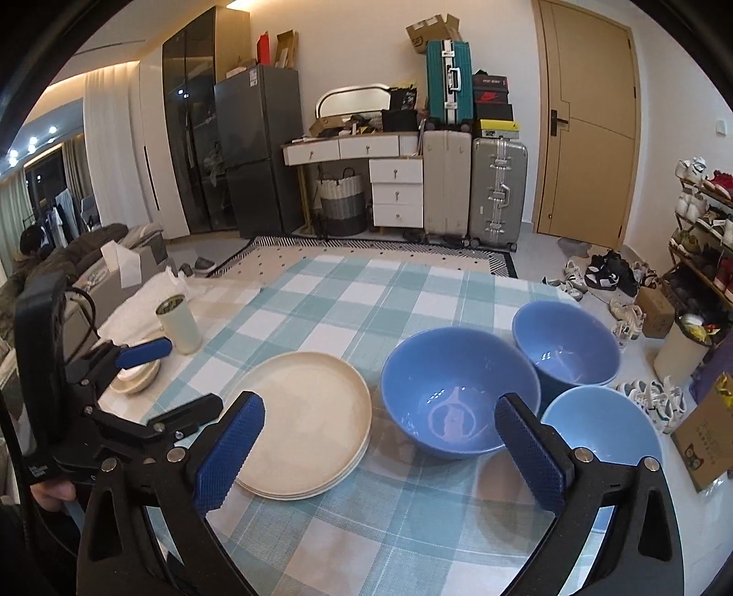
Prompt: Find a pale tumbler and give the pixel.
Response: (179, 326)

